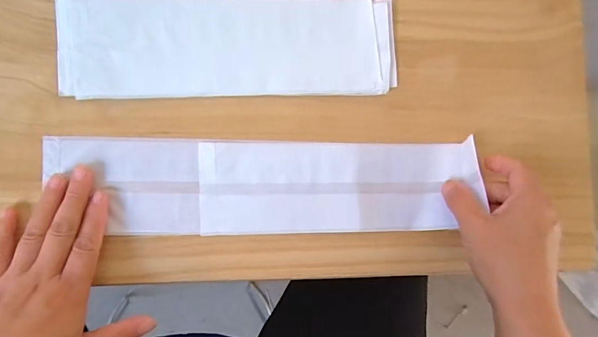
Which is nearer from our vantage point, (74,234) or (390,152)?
(74,234)

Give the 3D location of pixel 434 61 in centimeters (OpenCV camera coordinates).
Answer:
(12.0, -9.6, 38.4)

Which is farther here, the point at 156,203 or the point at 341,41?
the point at 341,41

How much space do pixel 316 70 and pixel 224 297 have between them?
1.942 ft

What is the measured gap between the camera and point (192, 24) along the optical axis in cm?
32.8

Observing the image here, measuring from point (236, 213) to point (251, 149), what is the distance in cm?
5.4

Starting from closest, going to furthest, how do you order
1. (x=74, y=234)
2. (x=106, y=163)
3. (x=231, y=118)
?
(x=74, y=234) → (x=106, y=163) → (x=231, y=118)

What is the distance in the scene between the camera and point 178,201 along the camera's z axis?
0.31 meters

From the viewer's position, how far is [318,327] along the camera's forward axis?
1.237 feet

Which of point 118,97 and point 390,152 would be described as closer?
point 118,97

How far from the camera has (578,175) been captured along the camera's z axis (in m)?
0.41

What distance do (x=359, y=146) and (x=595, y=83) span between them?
0.44 meters

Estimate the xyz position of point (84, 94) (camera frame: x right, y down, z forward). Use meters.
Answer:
(-0.166, -0.057, 0.298)

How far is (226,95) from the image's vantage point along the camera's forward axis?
331 millimetres

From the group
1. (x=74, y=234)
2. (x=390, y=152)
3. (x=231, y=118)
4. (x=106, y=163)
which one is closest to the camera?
(x=74, y=234)

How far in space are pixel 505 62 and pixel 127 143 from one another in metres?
0.35

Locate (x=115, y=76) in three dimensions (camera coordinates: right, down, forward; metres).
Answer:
(-0.145, -0.072, 0.306)

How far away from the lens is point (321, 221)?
1.114ft

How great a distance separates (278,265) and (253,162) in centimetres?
8.8

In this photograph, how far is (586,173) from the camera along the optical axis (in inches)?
16.30

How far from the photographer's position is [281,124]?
1.117 feet

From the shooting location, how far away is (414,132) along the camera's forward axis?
374 millimetres

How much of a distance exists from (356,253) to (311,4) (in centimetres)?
21.8
